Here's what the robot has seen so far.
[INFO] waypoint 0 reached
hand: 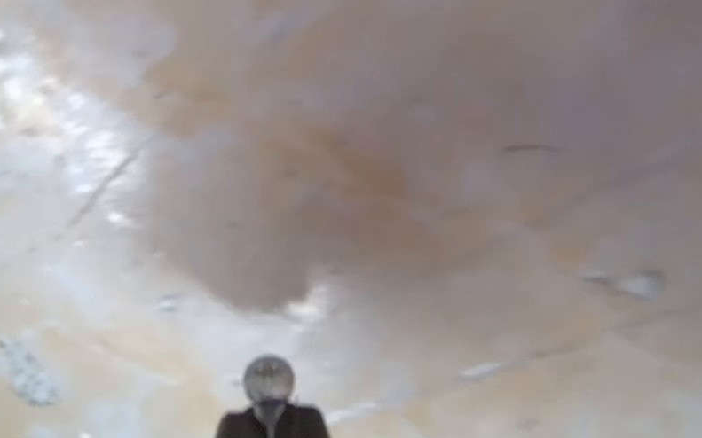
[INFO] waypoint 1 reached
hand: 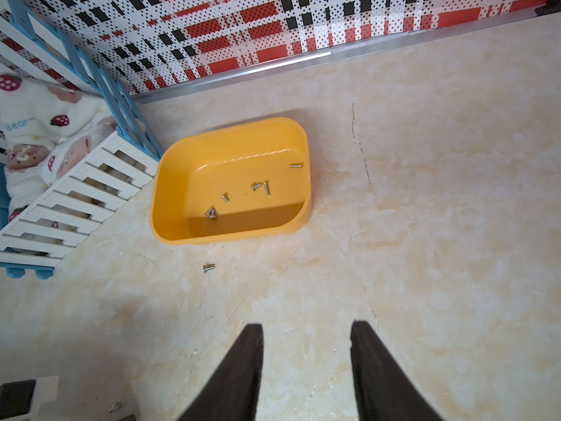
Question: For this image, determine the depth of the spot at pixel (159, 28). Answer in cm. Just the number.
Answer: 47.9

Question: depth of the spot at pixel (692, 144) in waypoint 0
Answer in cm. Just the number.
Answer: 11.2

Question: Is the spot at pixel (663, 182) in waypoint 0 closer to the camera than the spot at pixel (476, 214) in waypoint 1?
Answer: yes

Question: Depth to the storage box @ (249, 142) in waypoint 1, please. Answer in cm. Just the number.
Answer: 39.8

